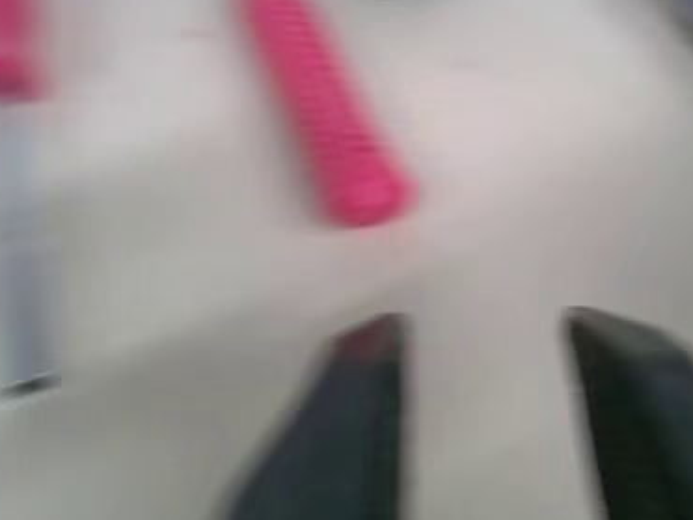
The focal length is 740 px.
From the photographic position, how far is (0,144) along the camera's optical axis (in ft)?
0.59

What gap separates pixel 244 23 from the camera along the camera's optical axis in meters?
0.20

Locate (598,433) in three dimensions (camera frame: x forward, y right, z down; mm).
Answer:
(83, 30, 20)

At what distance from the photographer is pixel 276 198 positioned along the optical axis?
0.18 meters

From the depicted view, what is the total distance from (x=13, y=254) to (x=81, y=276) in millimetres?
16

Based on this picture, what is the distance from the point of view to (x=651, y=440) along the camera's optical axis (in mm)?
66

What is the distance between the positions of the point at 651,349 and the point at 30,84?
167mm

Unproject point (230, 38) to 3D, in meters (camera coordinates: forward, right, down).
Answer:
(0.201, -0.031, -0.060)

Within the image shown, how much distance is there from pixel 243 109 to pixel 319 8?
45mm

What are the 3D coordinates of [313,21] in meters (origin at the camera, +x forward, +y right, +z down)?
(0.196, -0.009, -0.063)

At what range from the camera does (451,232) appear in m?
0.17

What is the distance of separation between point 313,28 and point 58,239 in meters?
0.08

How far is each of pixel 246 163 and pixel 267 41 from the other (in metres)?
0.04

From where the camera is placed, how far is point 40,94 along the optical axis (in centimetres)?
18.8

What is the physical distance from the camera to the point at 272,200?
175 millimetres

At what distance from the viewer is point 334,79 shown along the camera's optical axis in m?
0.18

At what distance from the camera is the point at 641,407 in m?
0.07
